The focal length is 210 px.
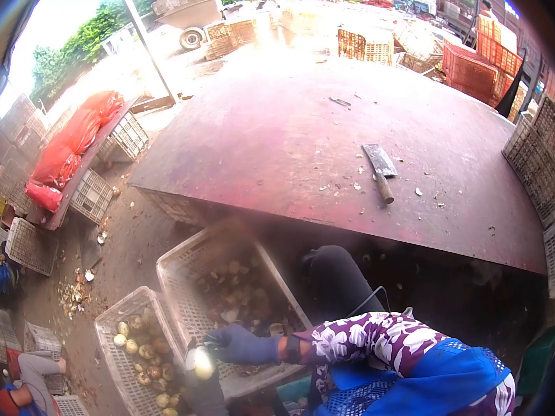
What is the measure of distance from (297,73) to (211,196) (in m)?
0.85

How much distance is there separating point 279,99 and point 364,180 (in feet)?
1.74

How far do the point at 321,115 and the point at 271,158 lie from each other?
0.30 metres

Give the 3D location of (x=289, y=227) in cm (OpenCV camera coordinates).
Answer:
(5.2, 8.0, 89.5)

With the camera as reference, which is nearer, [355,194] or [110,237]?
[355,194]

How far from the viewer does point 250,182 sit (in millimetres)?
635

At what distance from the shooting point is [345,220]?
1.787 ft

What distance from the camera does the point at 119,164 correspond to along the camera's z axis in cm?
133.7

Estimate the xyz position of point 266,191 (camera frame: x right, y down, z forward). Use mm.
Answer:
(-30, -47, 615)

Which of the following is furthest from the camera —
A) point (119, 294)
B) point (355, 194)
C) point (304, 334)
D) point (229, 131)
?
point (119, 294)

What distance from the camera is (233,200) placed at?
24.16 inches

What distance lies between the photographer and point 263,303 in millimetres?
769

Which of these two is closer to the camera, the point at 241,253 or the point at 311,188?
the point at 311,188

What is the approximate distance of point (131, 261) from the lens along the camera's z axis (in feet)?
3.09

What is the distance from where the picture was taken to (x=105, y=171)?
4.450 feet

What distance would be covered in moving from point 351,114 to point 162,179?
77.3cm

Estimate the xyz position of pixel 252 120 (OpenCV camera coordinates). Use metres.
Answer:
(-0.096, -0.351, 0.799)

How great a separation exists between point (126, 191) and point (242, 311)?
45.35 inches

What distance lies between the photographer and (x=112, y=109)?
114.7 cm

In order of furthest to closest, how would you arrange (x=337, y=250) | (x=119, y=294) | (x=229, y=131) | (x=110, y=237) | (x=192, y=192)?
(x=110, y=237)
(x=119, y=294)
(x=229, y=131)
(x=192, y=192)
(x=337, y=250)

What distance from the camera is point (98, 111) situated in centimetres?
105.9

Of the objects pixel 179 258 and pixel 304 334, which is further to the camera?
pixel 179 258

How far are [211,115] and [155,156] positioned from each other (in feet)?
0.99
